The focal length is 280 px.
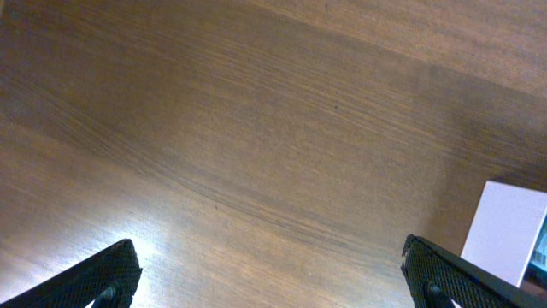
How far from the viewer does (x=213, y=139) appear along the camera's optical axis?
1.279 ft

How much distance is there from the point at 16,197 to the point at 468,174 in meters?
0.664

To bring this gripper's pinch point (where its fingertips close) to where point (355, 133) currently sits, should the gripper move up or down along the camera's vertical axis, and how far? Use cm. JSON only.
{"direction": "up", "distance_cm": 6.2}

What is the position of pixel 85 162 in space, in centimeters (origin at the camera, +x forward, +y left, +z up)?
(42.0, 28.7, -1.3)

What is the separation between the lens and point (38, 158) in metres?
0.431

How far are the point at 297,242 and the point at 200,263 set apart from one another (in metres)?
0.144

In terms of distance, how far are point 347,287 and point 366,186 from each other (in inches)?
5.50

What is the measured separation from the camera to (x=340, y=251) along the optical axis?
370 millimetres

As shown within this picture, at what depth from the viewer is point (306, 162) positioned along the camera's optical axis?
0.373m

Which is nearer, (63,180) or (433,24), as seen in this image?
(433,24)

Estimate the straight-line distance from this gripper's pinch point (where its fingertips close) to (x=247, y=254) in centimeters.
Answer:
31.4

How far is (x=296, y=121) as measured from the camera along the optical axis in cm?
37.3

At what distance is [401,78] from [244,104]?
207mm

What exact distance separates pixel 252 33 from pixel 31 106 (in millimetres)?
366

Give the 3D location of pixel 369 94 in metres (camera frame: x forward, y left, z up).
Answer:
(0.358, -0.123, 0.078)

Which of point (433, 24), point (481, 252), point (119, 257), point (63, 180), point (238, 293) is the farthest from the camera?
point (63, 180)

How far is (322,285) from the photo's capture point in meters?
0.376

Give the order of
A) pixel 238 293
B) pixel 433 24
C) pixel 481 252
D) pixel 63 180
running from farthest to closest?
pixel 63 180
pixel 238 293
pixel 433 24
pixel 481 252

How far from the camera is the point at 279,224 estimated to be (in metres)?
0.381

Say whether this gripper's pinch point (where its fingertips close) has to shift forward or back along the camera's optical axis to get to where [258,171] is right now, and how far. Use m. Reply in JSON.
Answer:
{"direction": "forward", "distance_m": 0.287}

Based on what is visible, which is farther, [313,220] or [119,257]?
[313,220]

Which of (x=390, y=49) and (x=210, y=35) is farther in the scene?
(x=210, y=35)

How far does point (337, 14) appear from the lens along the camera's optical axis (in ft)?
1.184

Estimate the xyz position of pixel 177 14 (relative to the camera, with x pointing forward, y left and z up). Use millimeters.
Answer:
(391, 138, 200)

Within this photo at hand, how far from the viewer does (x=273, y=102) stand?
376mm

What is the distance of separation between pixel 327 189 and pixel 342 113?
0.102 metres

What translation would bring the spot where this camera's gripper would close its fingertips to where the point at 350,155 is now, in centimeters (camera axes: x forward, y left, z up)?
(26.9, -10.1, 3.3)
